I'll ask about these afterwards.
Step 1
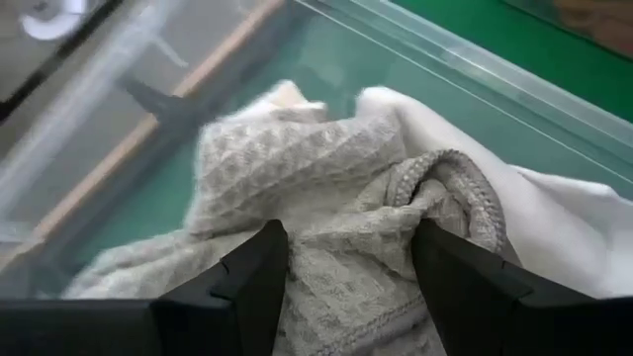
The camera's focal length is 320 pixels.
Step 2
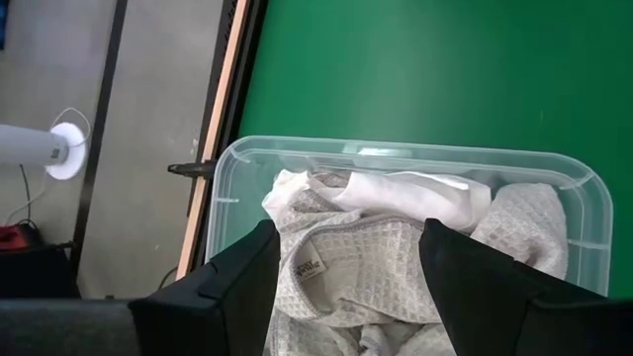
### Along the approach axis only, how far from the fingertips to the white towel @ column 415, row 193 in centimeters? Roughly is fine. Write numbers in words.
Eleven centimetres

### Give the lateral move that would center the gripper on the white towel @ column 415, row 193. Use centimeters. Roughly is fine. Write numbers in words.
Six centimetres right

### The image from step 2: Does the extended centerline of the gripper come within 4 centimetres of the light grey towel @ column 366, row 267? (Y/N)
N

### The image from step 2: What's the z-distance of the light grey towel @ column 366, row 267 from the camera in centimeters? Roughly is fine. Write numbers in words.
Twenty-two centimetres

